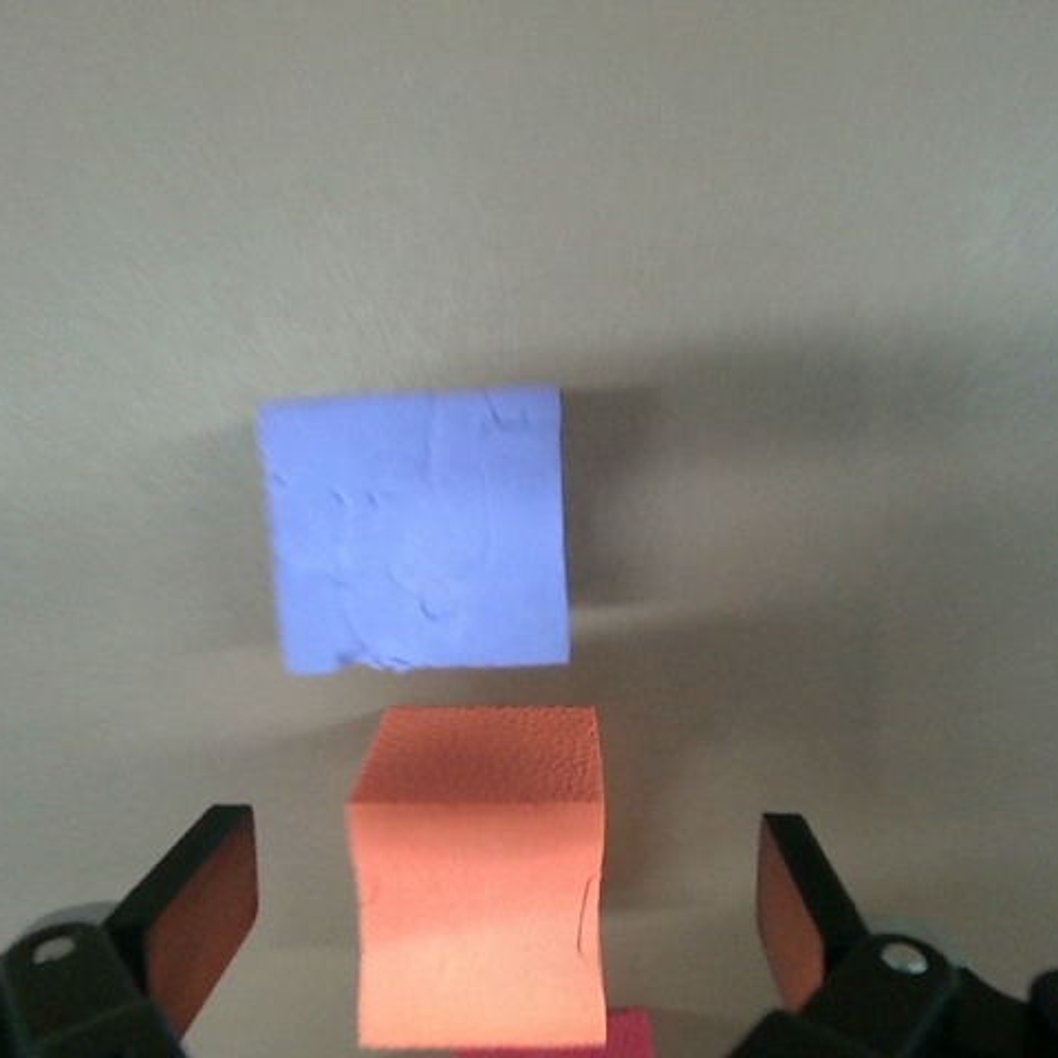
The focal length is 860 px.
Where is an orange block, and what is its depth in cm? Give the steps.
Location: (479, 904)
Endpoints: (356, 880), (601, 878)
Span in the image = √((601 − 356)² + (880 − 878)²) = 245 px
Actual span ≈ 5.5 cm
Distance = focal length × actual span / span in the image = 860 × 5.5 / 245 = 19.3 cm
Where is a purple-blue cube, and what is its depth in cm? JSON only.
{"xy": [419, 532], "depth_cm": 18.0}
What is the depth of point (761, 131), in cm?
22.1
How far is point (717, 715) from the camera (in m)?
0.25
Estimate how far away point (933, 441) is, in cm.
23.7
